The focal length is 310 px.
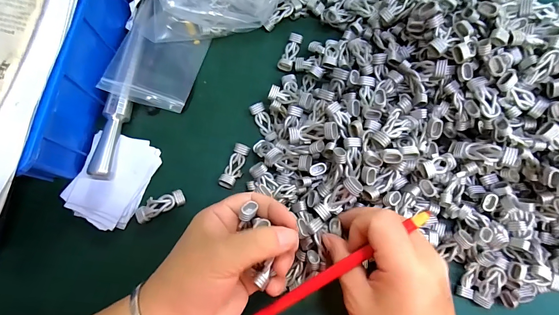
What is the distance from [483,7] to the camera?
26.9 centimetres

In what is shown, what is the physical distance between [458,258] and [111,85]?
36.6 centimetres

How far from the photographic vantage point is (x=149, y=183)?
0.30m

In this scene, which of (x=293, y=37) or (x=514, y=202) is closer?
(x=514, y=202)

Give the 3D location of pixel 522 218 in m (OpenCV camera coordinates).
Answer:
(0.213, 0.053, 0.273)

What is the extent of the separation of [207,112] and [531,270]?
32.6cm

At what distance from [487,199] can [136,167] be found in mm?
324

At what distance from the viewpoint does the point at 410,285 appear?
190 millimetres

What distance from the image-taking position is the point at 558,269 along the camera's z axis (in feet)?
0.93

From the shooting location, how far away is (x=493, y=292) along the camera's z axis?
0.890 feet

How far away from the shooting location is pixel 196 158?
30.9 cm

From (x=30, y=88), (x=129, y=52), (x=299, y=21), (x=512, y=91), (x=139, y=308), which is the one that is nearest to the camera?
(x=139, y=308)

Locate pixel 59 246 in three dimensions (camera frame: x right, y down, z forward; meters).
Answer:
(-0.212, 0.086, 0.299)

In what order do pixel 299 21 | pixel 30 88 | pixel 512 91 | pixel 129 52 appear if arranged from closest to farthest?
pixel 30 88
pixel 512 91
pixel 129 52
pixel 299 21

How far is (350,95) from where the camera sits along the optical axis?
29.2cm

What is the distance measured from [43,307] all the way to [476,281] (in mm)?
394

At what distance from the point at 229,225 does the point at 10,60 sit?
0.20 m

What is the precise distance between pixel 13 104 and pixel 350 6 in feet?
1.04

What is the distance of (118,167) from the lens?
29.7cm

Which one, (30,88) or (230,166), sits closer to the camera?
(30,88)

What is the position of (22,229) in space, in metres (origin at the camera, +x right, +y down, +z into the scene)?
(-0.241, 0.068, 0.292)

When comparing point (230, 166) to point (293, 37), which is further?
point (293, 37)

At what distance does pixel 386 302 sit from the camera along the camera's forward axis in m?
0.20
